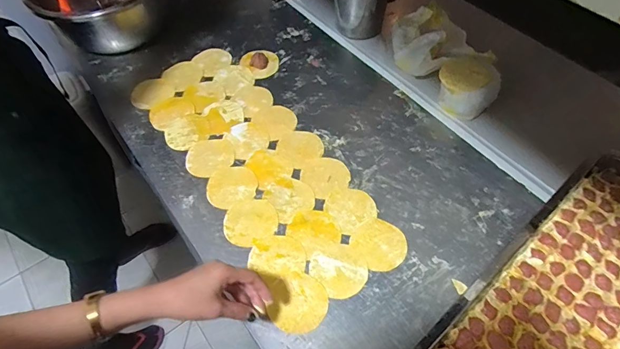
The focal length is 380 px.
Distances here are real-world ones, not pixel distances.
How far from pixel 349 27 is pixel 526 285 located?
24.48 inches

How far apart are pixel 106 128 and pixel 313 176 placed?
43.62 inches

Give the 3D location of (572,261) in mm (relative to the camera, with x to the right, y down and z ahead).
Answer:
(359, 119, 513)

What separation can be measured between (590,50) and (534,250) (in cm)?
208.9

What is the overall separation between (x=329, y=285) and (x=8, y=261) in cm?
155.8

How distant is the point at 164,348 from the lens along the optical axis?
1.26m

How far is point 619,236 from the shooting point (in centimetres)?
53.0

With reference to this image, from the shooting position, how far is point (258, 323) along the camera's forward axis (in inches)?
20.26

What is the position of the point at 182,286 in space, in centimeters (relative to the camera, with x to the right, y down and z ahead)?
(-14.3, 12.6, 42.5)

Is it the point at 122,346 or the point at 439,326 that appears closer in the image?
the point at 439,326

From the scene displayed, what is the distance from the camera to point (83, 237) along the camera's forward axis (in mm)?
845

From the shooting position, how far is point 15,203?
2.419ft

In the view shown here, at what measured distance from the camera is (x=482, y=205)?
60.3 centimetres

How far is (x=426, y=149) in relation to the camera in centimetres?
66.7

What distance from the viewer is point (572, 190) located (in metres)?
0.57

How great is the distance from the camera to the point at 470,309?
48.7 centimetres

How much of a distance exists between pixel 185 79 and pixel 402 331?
2.046ft

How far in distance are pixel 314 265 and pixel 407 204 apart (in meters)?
0.18

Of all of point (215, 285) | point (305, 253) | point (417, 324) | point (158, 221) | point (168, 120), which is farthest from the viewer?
point (158, 221)

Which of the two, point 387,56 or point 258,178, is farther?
point 387,56

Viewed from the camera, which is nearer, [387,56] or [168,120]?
[168,120]

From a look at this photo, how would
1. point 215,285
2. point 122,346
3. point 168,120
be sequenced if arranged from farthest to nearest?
point 122,346, point 168,120, point 215,285

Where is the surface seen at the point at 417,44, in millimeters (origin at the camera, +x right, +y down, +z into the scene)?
(210, -253, 741)
